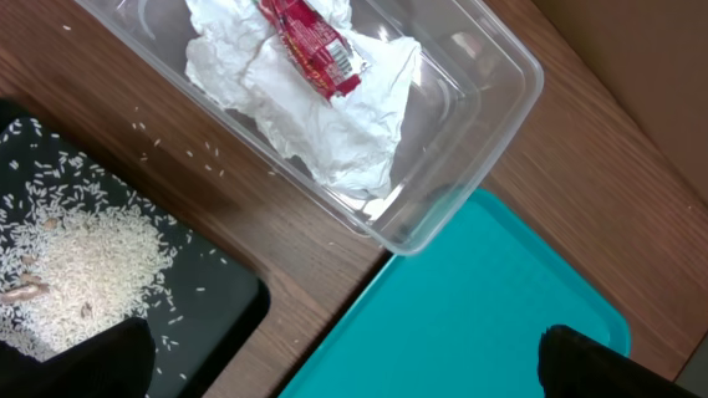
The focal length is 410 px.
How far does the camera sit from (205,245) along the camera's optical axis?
0.364 meters

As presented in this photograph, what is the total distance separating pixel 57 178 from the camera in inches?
13.04

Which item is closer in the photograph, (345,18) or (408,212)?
(345,18)

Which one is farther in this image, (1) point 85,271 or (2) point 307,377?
(2) point 307,377

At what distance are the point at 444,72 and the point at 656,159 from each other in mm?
293

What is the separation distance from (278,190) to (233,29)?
5.74 inches

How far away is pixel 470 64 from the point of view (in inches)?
14.34

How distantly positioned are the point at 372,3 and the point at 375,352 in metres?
0.340

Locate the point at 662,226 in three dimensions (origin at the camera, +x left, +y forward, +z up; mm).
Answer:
(-373, 488, -34)

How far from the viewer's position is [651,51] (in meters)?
0.375

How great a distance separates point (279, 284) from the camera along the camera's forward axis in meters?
0.386

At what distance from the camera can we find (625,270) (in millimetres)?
481

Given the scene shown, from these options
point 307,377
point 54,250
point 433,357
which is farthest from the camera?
point 433,357

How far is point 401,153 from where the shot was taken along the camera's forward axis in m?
0.398

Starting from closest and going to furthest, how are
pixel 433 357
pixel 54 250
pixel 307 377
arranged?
pixel 54 250, pixel 307 377, pixel 433 357

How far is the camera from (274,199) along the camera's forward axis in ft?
1.241

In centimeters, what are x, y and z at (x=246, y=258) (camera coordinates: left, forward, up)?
(10.0, 37.7, -5.5)

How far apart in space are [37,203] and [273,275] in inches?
8.09

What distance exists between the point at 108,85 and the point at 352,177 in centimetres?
22.3

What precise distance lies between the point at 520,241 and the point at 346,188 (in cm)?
20.7

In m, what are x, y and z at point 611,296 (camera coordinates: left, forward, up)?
(-0.305, 0.479, -0.116)

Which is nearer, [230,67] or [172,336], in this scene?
[230,67]

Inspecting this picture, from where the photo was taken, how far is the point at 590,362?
0.077 metres
